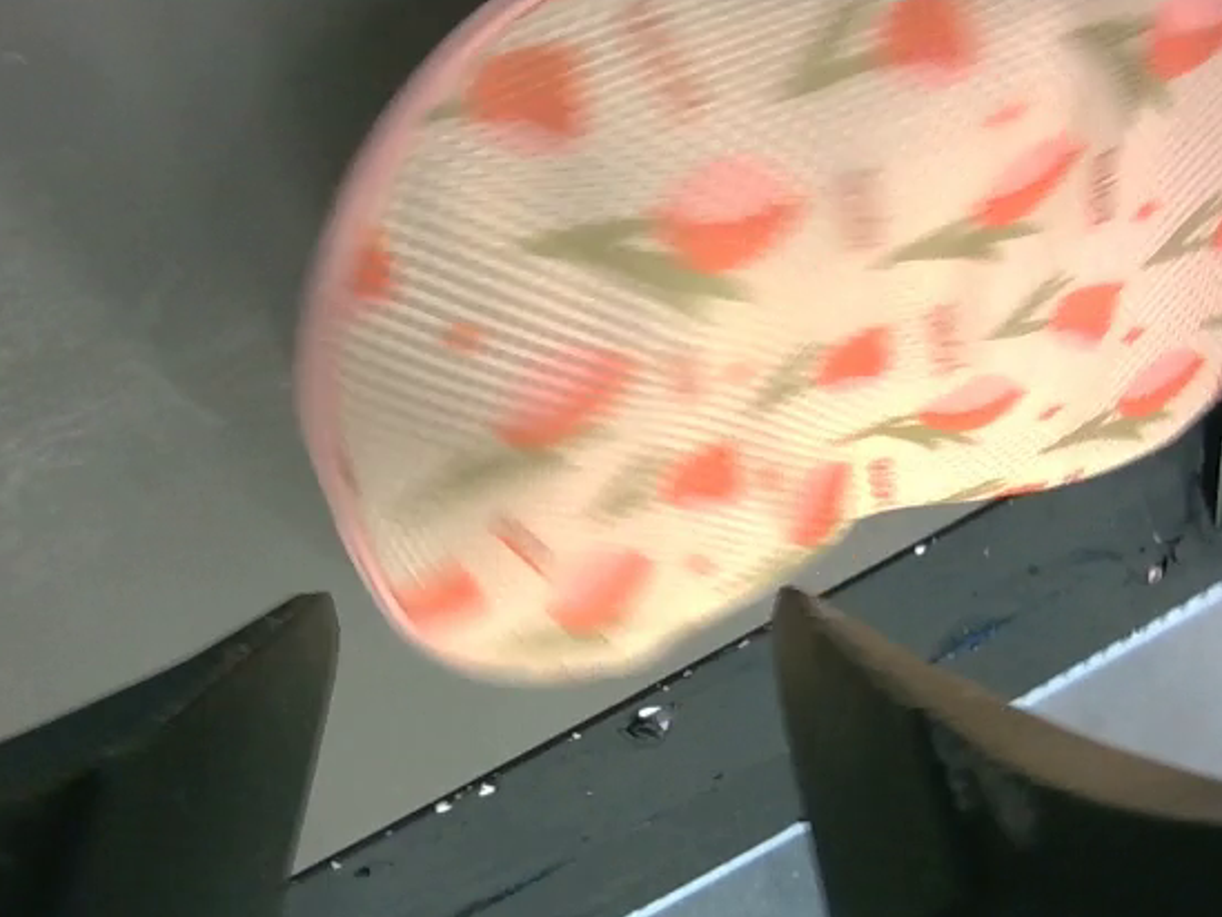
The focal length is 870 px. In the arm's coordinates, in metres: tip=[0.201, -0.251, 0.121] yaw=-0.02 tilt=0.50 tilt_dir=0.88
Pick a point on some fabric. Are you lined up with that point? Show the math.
Fabric: at (717, 265)
Where the gripper would land: (491, 511)
Gap right in the picture ≈ 0.047 m
Gap up in the picture ≈ 0.047 m
Picture right, in the arm's axes = (cos(yaw), sin(yaw)) = (cos(-0.02), sin(-0.02)) = (1.000, -0.020)
Picture up, in the arm's axes = (-sin(yaw), cos(yaw)) = (0.020, 1.000)
Move = gap right × picture right + gap up × picture up = 0.047 × (1.000, -0.020) + 0.047 × (0.020, 1.000) = (0.048, 0.046) m
New position = tip + move = (0.201, -0.251) + (0.048, 0.046) = (0.249, -0.205) m
Length of the move = √(0.048² + 0.046²) = 0.066 m
Lined up (within 0.02 m)? 0.066 ≥ 0.02, so no
